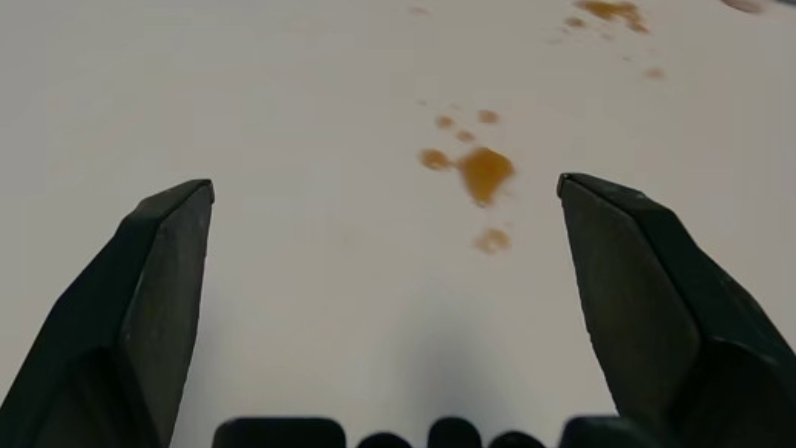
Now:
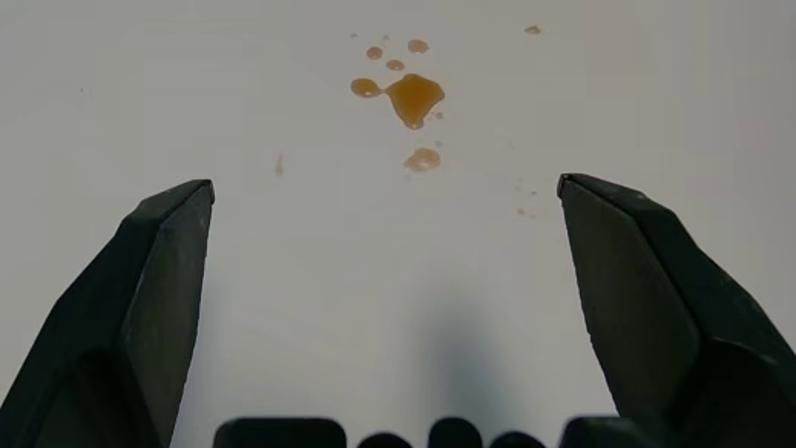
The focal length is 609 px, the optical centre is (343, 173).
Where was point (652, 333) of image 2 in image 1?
on the gripper
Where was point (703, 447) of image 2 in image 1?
on the gripper
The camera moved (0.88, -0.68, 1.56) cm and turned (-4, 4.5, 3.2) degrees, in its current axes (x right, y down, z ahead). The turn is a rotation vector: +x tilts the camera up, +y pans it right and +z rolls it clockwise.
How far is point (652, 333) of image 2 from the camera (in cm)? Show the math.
Match in image 1: it moves with the camera, so can't triangulate
Depth: about 8.6 cm
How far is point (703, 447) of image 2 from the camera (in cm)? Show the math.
Match in image 1: it moves with the camera, so can't triangulate
Depth: about 7.9 cm
